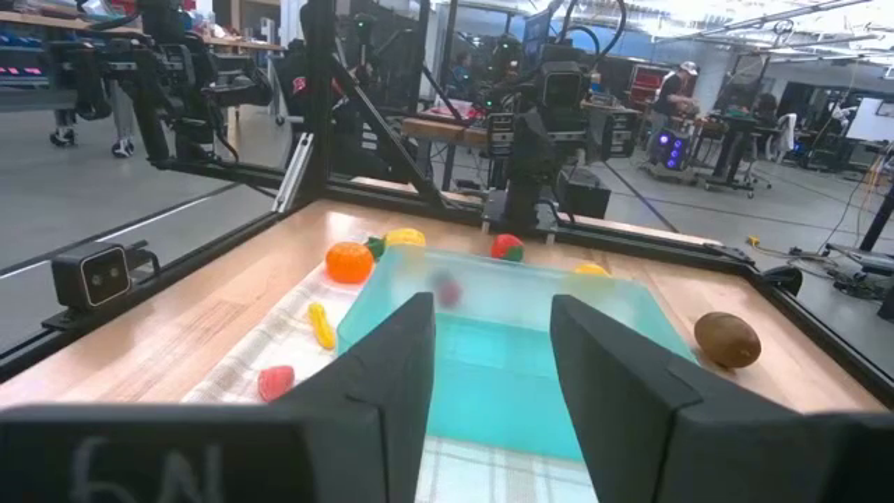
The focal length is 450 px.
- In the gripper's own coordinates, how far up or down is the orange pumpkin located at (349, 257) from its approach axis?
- Go 12.5 centimeters down.
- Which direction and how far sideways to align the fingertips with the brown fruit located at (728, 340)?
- Just about 26.9 centimeters right.
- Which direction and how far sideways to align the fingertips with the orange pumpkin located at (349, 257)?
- Just about 11.4 centimeters left.
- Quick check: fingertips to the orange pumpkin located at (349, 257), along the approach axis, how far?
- Roughly 36.4 centimeters.
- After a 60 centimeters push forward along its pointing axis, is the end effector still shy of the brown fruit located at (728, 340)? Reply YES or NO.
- NO
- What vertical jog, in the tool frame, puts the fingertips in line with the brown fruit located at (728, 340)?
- The gripper should go 18.2 centimeters down.
